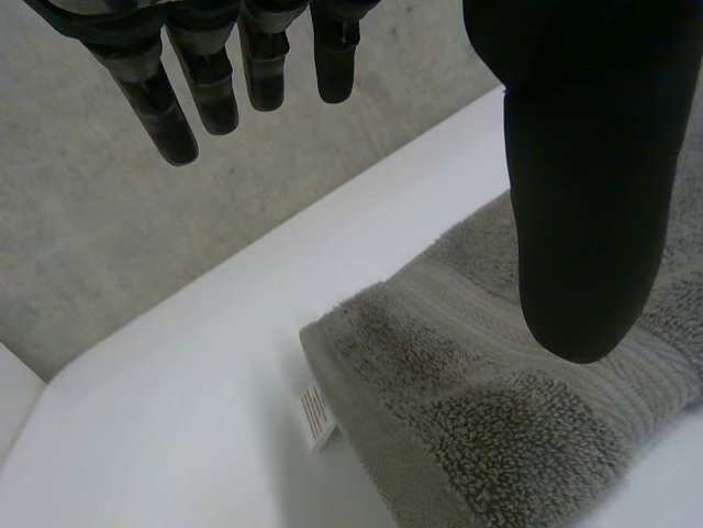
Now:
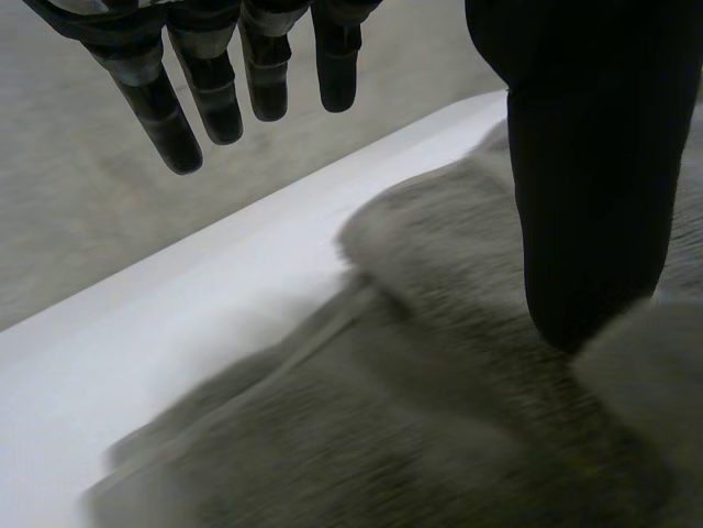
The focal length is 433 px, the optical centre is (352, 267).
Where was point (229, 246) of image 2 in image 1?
[461, 142]
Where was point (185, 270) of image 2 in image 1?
[430, 162]
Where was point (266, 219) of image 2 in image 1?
[487, 119]
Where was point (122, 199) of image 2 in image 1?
[369, 110]
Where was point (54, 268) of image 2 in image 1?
[327, 167]
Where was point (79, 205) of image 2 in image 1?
[342, 116]
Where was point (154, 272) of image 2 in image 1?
[401, 166]
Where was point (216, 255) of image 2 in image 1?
[454, 149]
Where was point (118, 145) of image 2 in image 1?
[366, 66]
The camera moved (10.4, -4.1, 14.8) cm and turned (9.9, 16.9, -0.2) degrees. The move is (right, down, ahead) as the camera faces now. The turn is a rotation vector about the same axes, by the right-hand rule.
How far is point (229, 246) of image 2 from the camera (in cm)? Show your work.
In image 1: (461, 142)
Lens distortion: small
Corrected for the turn = (461, 142) rotated by (-9.9, -16.9, 0.2) degrees = (330, 223)
Parallax in x = 330 - 229 = 101 px
Pixels from centre = 330 - 352 = -22 px
Depth = (focal length × move right - pixels from centre × move ahead) / parallax = (433 × 10.4 - (-22) × 14.8) / 101 = (4503.2 - (-325.6)) / 101 = 4828.8 / 101 = 47.8 cm
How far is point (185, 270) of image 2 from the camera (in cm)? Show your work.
In image 1: (430, 162)
Lens distortion: small
Corrected for the turn = (430, 162) rotated by (-9.9, -16.9, 0.2) degrees = (301, 240)
Parallax in x = 301 - 185 = 116 px
Pixels from centre = 301 - 352 = -51 px
Depth = (focal length × move right - pixels from centre × move ahead) / parallax = (433 × 10.4 - (-51) × 14.8) / 116 = (4503.2 - (-754.8)) / 116 = 5258 / 116 = 45.3 cm
